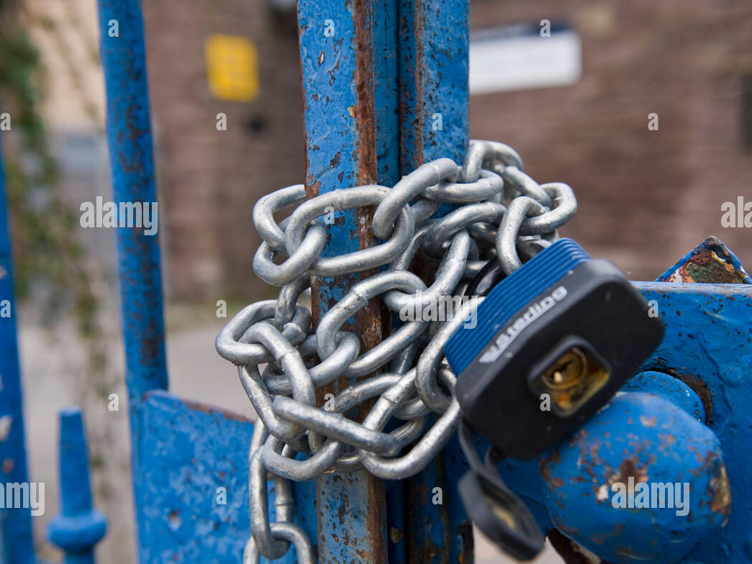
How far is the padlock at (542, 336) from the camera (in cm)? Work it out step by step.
Opposite edges: (621, 272), (468, 425)
Actual span ≈ 5.5 cm
Span in pixels = sqrt((621 - 468)^2 + (425 - 272)^2) = 216 px
Focal length ≈ 1010 px
Distance = focal length * actual span / span in pixels = 1010 * 5.5 / 216 = 25.7 cm
